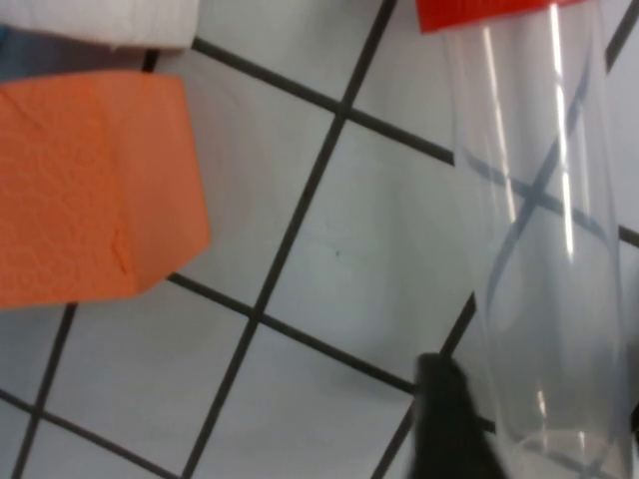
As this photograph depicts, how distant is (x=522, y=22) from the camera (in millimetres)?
111

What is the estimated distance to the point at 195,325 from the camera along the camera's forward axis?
0.495 feet

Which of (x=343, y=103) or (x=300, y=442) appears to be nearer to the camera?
(x=343, y=103)

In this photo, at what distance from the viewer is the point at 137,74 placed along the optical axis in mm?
111

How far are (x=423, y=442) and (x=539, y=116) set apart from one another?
0.215 feet

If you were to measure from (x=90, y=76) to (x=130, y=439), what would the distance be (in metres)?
0.102

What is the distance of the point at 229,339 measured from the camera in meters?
0.150

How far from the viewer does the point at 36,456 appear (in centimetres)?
16.7

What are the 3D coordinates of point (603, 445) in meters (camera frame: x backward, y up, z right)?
(-0.125, -0.041, 0.057)

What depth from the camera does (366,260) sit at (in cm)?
13.9

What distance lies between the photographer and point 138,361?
0.156 m

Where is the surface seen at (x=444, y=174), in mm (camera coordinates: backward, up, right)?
(-132, 15, 26)

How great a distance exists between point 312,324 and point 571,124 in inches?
2.81

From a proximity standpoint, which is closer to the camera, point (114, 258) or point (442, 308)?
point (114, 258)

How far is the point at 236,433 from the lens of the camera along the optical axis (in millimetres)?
155

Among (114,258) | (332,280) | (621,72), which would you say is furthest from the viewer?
(332,280)

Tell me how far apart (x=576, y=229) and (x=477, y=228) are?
0.062 feet

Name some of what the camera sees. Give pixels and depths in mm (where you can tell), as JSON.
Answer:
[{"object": "orange cube", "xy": [90, 190], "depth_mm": 99}, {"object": "clear test tube", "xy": [540, 250]}]
